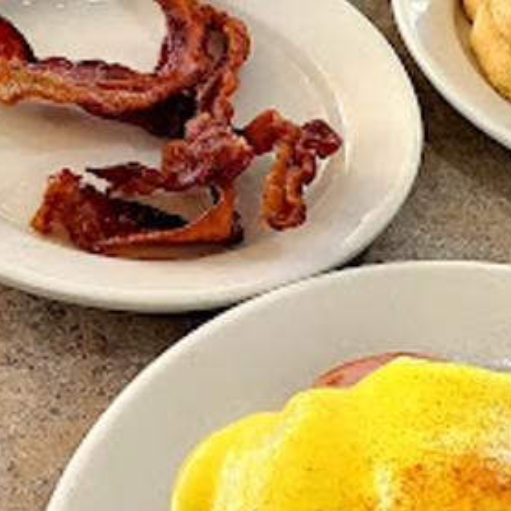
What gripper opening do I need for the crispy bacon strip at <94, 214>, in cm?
2.0

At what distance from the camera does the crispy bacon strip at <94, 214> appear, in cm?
65.3

